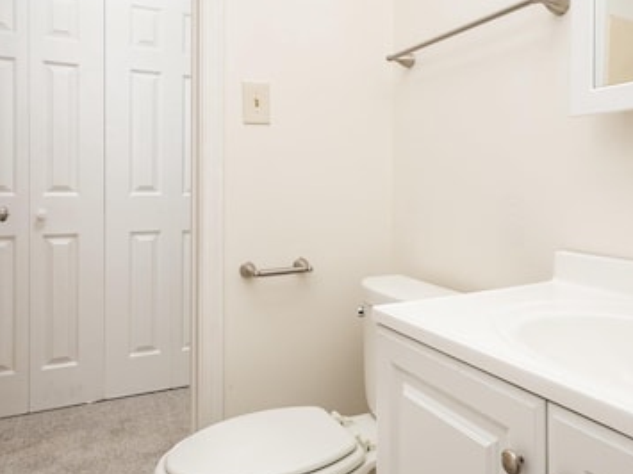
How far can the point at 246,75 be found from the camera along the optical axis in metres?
1.39

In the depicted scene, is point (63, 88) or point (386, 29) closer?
point (386, 29)

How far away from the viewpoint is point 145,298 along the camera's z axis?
97.4 inches

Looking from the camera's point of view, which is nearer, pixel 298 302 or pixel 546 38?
pixel 546 38

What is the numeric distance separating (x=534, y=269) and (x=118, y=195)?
1932 mm

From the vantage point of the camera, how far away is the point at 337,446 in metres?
1.06

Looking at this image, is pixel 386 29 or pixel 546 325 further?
pixel 386 29

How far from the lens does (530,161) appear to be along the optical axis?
1051 millimetres

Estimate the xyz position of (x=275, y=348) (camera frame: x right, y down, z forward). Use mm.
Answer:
(-109, 315, 1474)

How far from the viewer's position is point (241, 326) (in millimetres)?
1433

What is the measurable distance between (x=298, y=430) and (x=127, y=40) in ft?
6.44

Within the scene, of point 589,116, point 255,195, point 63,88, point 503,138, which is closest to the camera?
point 589,116

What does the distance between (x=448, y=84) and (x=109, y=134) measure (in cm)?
165

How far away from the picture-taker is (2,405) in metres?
2.29

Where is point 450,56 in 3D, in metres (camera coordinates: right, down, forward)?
(0.36, -0.49, 1.29)

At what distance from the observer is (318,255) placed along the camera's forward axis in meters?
1.51

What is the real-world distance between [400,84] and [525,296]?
89cm

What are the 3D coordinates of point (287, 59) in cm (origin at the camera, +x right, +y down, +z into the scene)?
(-8, -52, 144)

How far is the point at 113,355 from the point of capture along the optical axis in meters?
2.43

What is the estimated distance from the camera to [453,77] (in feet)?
4.21

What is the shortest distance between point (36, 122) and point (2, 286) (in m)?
0.70

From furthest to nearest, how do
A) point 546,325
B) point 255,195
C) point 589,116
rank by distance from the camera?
point 255,195, point 589,116, point 546,325

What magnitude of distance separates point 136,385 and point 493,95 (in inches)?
82.8
